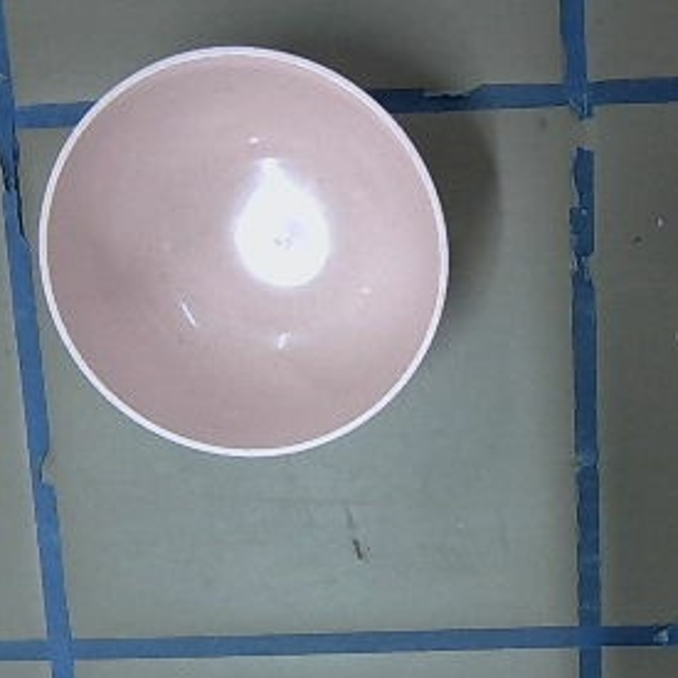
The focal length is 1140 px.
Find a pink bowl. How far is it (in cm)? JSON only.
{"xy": [242, 250], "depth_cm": 47.7}
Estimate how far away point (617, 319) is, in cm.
48.5
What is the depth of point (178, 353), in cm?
46.3
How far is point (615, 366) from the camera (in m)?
0.489
